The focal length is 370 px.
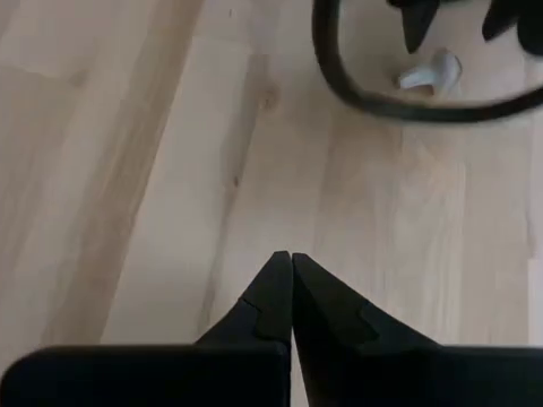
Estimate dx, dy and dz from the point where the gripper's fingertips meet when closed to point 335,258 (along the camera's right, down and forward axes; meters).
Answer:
(0.028, 0.011, 0.093)

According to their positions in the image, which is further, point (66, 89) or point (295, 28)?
point (295, 28)

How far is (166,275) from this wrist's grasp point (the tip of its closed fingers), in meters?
0.092

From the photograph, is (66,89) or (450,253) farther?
(450,253)

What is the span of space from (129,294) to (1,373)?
0.060 metres

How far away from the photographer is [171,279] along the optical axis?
7.03 inches

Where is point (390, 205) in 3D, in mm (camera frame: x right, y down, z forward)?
(70, 1, 220)

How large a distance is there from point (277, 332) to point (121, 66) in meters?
0.190

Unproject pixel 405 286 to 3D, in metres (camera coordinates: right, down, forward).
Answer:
(0.075, 0.047, 0.208)

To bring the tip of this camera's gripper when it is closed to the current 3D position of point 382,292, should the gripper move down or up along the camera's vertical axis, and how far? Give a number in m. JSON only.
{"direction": "down", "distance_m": 0.030}

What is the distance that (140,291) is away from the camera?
174mm

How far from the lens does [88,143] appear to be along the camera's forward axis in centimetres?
18.5

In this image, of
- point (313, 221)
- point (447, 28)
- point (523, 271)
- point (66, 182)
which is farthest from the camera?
point (447, 28)

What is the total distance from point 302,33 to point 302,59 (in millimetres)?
19

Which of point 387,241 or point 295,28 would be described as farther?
point 295,28

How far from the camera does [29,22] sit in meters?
0.194

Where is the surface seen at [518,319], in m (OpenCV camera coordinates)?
(0.147, 0.069, 0.221)

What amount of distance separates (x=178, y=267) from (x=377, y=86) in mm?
168

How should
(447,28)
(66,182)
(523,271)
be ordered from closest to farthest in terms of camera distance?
(66,182)
(523,271)
(447,28)

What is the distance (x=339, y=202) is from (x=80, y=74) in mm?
159

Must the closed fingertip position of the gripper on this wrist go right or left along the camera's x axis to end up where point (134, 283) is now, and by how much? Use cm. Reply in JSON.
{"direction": "left", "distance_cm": 7.3}

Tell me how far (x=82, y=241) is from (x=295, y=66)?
15.8 cm

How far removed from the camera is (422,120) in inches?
9.51

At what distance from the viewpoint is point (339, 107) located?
228mm

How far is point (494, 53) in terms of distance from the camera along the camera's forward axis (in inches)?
10.78

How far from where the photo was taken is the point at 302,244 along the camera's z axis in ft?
0.655

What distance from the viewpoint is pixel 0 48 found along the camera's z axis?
18.6 cm
